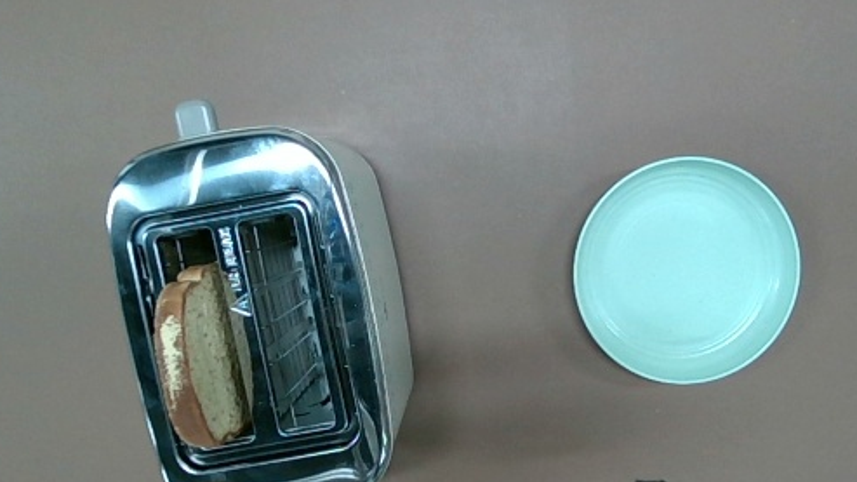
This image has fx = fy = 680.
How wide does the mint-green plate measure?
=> The mint-green plate is roughly 19.7 centimeters across.
